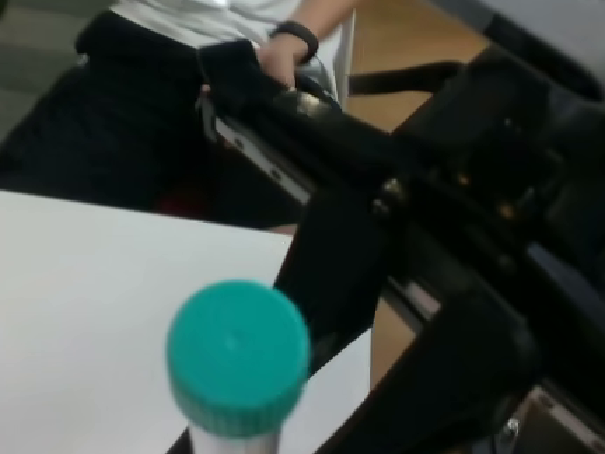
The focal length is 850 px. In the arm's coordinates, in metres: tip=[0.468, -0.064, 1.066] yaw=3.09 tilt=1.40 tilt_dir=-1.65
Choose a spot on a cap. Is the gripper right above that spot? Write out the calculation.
Cap: at (235, 358)
Going straight down, the gripper lands at: (305, 356)
Error right in the image ≈ -0.010 m
Error up in the image ≈ -0.001 m
Image right, in the arm's axes = (cos(yaw), sin(yaw)) = (cos(3.09), sin(3.09)) = (-0.999, 0.052)
Image up, in the arm's axes = (-sin(yaw), cos(yaw)) = (-0.052, -0.999)
Move = error right × image right + error up × image up = -0.010 × (-0.999, 0.052) + (-0.001) × (-0.052, -0.999) = (0.010, 0.000) m
Goal = tip + move = (0.468, -0.064) + (0.010, 0.000) = (0.478, -0.064) m
Distance to move = √(0.010² + 0.000²) = 0.010 m
Lined up (within 0.02 m)? 0.010 < 0.02, so yes
